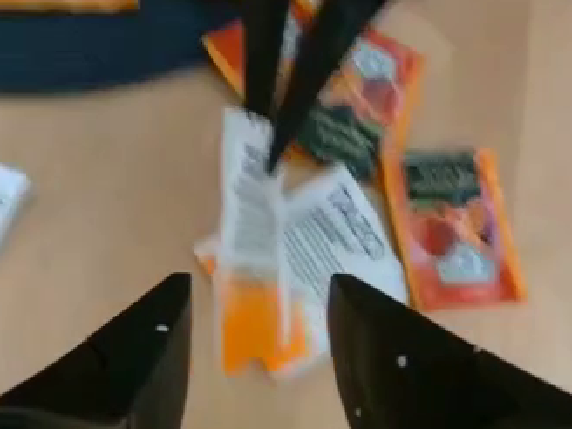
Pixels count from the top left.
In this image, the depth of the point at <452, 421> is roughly 6.5 centimetres.
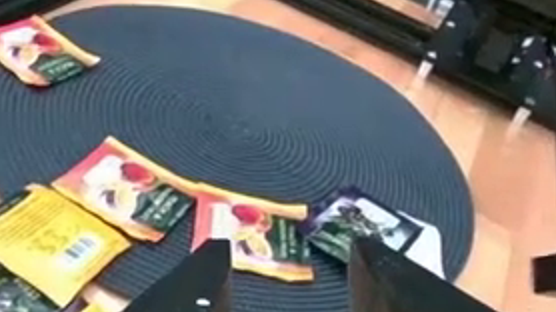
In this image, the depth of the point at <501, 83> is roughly 68.2 centimetres.
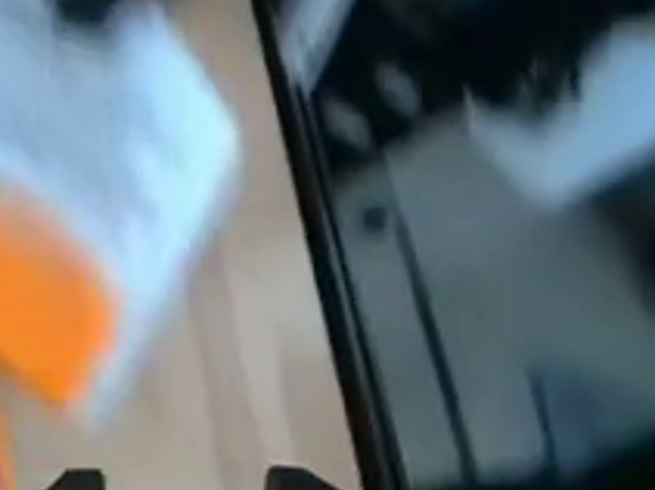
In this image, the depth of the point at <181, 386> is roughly 38.3 centimetres.
